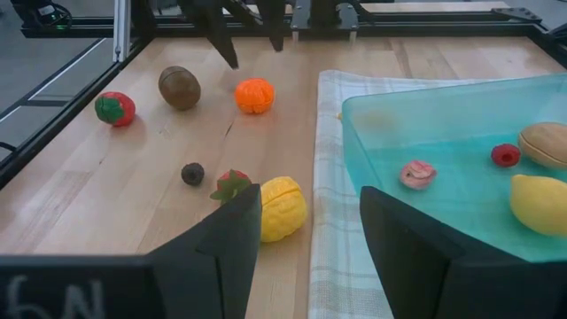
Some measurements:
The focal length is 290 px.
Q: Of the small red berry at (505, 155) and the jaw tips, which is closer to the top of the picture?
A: the small red berry at (505, 155)
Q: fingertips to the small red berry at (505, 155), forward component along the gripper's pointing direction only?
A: around 0.173 m
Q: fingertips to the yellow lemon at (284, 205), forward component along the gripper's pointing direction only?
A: around 0.108 m
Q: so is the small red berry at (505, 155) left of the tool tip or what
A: no
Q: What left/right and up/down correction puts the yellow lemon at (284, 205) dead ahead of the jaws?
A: left by 0.009 m, down by 0.063 m
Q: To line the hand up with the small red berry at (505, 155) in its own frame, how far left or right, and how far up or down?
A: right by 0.214 m, down by 0.044 m
